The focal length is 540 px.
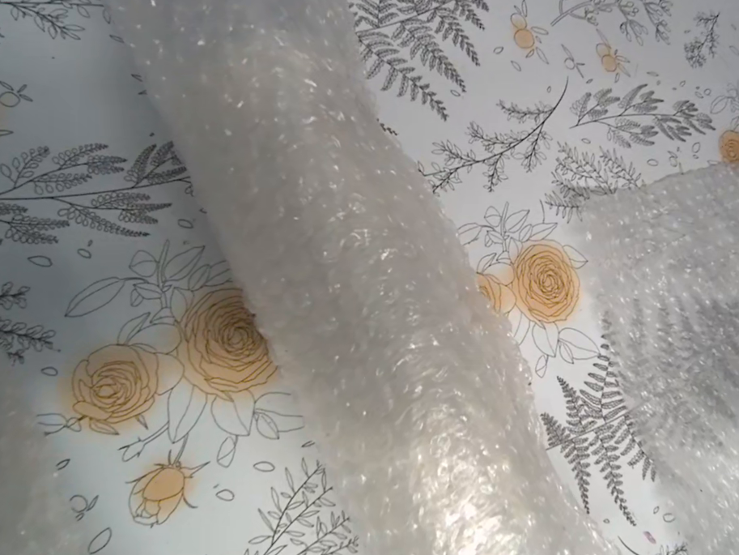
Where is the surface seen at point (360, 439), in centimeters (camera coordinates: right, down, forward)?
(-0.1, 4.8, 17.5)

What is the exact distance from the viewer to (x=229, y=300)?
23.0 cm

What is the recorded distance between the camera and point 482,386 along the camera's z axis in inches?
7.04

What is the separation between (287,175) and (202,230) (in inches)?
2.73

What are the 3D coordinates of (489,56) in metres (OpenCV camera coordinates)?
(0.065, -0.110, 0.285)

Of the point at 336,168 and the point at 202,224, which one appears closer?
the point at 336,168

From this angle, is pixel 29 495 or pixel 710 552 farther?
pixel 710 552

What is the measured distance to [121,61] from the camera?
24.1cm

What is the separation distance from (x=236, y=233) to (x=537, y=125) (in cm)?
17.4

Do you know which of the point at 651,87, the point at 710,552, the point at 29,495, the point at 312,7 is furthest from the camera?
the point at 651,87

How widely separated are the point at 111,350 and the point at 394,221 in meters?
0.114

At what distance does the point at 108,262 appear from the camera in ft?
0.731

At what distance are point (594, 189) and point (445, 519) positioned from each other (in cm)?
19.2

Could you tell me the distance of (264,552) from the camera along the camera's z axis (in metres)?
0.213

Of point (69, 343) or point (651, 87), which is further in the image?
point (651, 87)

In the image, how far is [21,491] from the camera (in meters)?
0.164

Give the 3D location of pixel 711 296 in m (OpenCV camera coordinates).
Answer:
(0.200, 0.011, 0.288)

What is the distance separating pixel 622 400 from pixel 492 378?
120mm

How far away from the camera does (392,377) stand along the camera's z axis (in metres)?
0.172

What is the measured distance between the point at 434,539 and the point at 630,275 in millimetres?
179

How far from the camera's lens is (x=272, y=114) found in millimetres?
179

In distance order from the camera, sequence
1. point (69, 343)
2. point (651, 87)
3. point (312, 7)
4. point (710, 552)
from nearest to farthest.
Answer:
point (312, 7) < point (69, 343) < point (710, 552) < point (651, 87)

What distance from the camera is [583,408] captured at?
255 millimetres
